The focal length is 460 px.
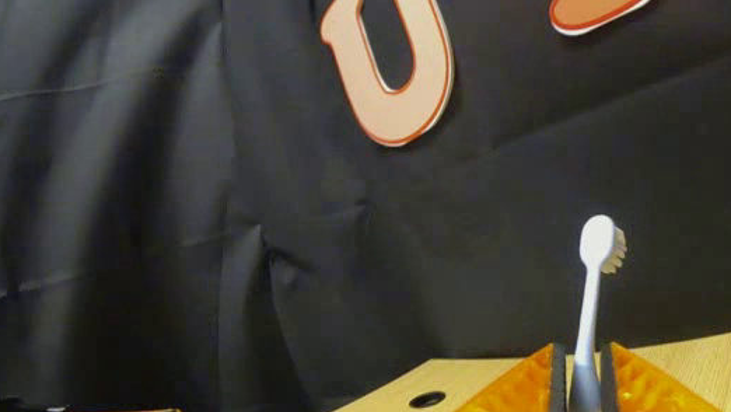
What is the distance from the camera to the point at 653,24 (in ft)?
0.999

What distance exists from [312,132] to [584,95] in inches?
21.20

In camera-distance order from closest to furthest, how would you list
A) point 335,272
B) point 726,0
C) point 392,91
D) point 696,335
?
point 726,0, point 696,335, point 392,91, point 335,272

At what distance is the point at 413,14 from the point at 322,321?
66.9 cm

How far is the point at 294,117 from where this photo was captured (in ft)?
2.816

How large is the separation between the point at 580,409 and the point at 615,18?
0.384 metres

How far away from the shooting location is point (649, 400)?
0.092 m

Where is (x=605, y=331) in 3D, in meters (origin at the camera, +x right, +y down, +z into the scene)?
(0.266, 0.177, 0.460)

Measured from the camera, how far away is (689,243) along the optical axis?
343 millimetres

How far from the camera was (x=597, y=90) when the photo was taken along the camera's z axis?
37.4 centimetres

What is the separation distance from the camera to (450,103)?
0.543 m

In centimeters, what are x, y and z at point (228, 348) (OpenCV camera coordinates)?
(-33.8, 34.5, 92.9)

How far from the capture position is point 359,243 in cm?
78.4

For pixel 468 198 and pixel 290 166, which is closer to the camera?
pixel 468 198

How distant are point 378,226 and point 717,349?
20.86 inches

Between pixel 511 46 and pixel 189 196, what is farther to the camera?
pixel 189 196

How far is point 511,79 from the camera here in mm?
454

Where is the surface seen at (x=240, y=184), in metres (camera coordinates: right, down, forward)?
(-0.291, -0.045, 0.993)

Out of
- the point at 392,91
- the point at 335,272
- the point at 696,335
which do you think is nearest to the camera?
the point at 696,335

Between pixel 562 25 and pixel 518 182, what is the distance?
0.674ft

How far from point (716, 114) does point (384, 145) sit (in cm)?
47.4

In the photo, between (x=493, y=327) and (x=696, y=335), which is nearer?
(x=696, y=335)

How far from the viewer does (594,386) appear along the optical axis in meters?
0.114
